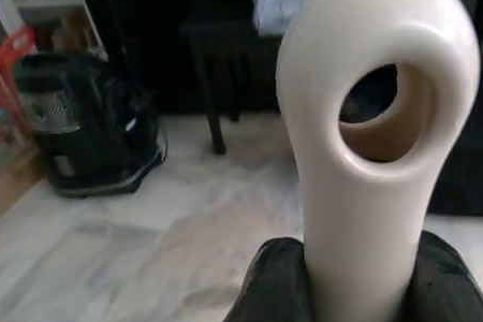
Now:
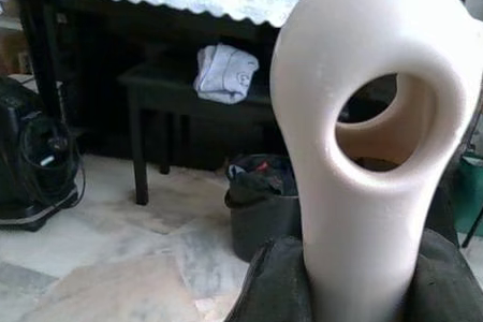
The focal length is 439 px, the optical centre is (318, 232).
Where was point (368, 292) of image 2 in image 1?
moved
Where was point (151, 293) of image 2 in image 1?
[247, 234]
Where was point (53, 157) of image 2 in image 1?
[135, 119]
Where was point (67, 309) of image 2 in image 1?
[176, 257]
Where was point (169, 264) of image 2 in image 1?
[257, 206]
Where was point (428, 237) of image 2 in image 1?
on the gripper
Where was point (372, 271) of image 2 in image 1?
moved
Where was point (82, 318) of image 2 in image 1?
[191, 263]
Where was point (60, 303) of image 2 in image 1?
[169, 252]
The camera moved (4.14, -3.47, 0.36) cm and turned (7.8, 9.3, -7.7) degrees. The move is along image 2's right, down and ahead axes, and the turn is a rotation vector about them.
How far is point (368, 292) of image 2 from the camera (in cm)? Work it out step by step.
Same point in image 1: it moved, so can't triangulate
Depth ≈ 7.6 cm
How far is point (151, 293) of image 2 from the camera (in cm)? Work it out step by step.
Same point in image 1: (247, 234)
Lens distortion: small
With the camera's turn undone = (247, 234) rotated by (-7.8, -9.3, 7.7) degrees = (167, 280)
Shift in x = 167 − 151 = 16 px
Pixels from centre = 167 − 318 = -151 px
Depth = (focal length × move right − pixels from centre × move ahead) ÷ shift = (439 × 4.14 − (-151) × 0.36) ÷ 16 = (1817.46 − (-54.36)) ÷ 16 = 1871.82 ÷ 16 = 117.0 cm
